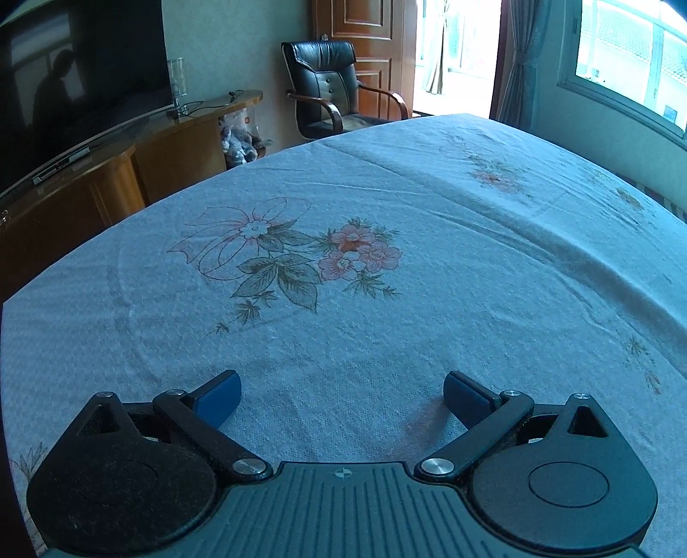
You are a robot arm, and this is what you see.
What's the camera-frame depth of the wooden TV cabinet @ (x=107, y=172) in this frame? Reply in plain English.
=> Somewhere near 0.752 meters.
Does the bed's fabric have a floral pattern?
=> Yes, it has flowers.
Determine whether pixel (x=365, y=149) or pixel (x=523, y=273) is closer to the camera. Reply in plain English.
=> Pixel (x=523, y=273), it seems.
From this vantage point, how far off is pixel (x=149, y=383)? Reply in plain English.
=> Approximately 0.141 meters.
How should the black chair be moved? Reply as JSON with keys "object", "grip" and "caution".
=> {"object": "black chair", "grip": "hold it by the wooden armrests", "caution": "avoid bumping the nearby furniture"}
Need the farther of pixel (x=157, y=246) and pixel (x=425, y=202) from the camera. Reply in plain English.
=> Pixel (x=425, y=202), it's more distant.
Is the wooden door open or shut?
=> The wooden door is open.
